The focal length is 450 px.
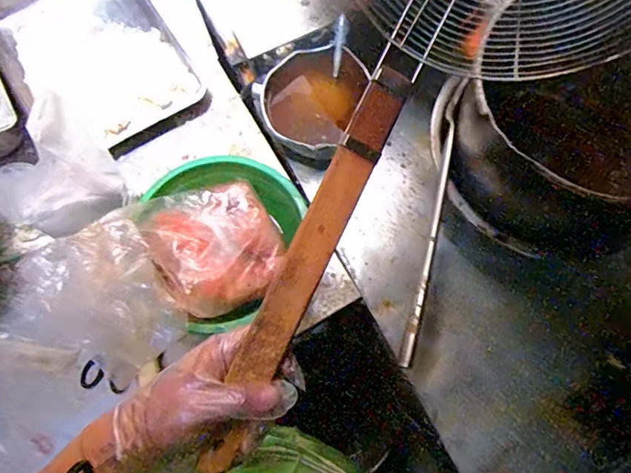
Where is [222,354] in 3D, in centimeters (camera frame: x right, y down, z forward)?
(-7.5, 9.6, 37.4)

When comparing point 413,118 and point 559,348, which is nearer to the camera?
point 559,348

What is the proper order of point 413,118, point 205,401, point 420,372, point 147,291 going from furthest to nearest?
point 413,118 → point 420,372 → point 147,291 → point 205,401

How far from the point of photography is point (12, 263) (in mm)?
789

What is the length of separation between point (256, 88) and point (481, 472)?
0.680m

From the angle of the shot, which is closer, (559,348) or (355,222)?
(559,348)

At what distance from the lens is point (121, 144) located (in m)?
0.799

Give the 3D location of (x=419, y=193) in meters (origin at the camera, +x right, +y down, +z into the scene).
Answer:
(0.178, -0.073, 0.753)

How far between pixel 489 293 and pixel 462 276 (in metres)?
0.046

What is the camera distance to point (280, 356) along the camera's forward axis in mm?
371

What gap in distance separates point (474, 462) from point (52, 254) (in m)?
0.648

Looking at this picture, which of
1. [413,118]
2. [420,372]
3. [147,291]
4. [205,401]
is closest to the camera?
[205,401]

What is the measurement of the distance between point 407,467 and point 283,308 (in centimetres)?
44.5

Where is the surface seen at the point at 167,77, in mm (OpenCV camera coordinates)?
(-265, -288, 826)

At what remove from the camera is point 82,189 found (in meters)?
0.676

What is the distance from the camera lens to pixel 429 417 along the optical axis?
0.672m

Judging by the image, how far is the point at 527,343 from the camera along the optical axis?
2.081 feet

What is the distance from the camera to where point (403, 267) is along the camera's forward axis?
0.720 m

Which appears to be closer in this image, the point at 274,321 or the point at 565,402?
the point at 274,321

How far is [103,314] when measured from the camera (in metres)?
0.578

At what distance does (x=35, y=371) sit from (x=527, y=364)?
721 millimetres

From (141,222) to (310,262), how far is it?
35.3cm

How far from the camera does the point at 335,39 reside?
2.509 feet
